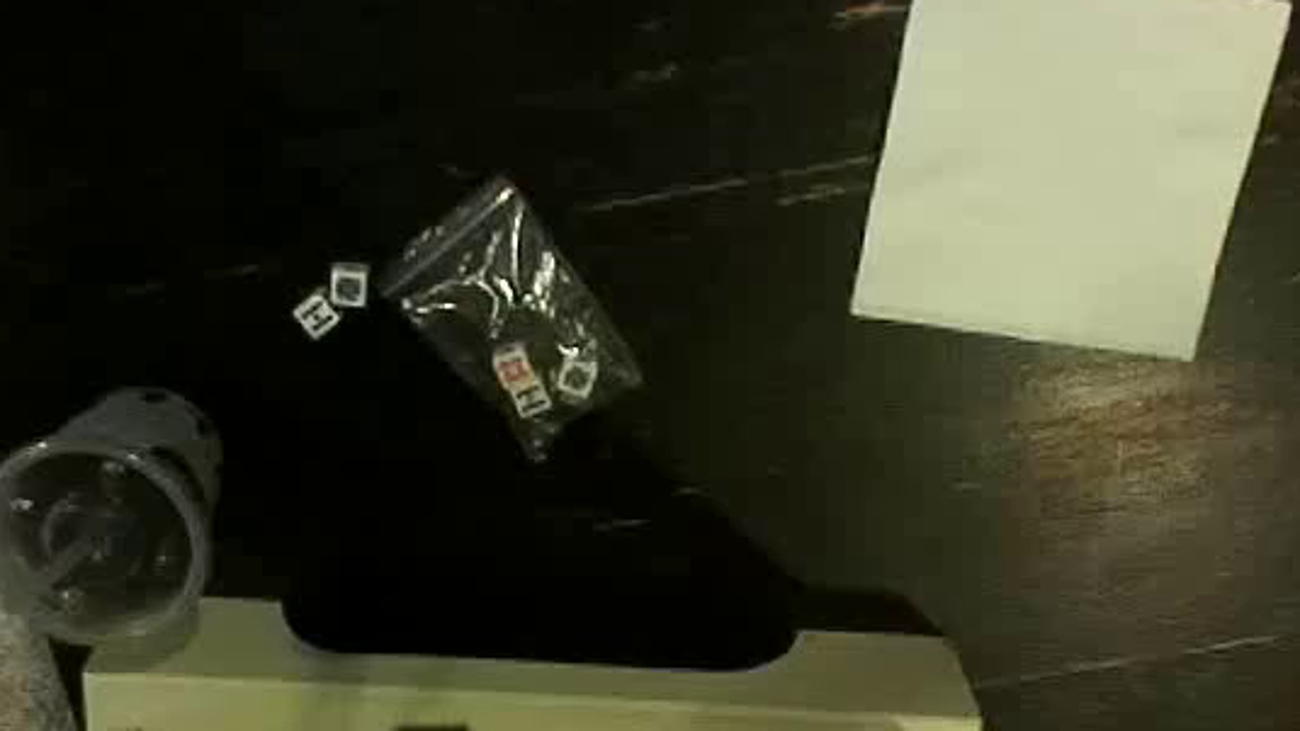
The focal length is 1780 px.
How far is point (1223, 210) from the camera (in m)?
0.81
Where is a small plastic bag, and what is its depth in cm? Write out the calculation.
Pixel: (487, 292)
Edge pixels: (435, 225), (582, 413)
Apparent size = √((582 - 435)² + (413 - 225)²) = 239 px
Actual size ≈ 11.1 cm
Distance from the camera = focal length · actual size / apparent size = 1780 · 11.1 / 239 = 82.7 cm
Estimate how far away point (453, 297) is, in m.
0.83
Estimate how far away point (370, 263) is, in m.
0.82
